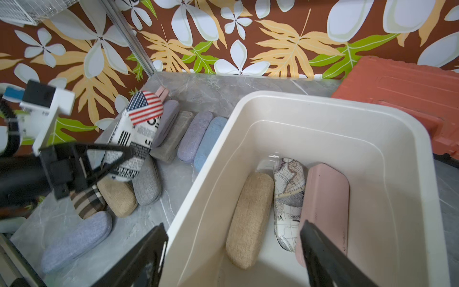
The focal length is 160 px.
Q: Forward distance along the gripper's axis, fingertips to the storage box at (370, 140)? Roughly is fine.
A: 6 in
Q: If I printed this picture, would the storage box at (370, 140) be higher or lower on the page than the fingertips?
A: higher
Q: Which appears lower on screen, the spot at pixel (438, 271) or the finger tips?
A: the spot at pixel (438, 271)
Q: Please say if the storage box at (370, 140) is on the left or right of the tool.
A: right
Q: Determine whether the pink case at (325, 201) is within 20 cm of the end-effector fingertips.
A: no
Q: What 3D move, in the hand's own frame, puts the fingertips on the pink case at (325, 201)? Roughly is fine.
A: 6 in to the right / 5 in down / 6 in forward
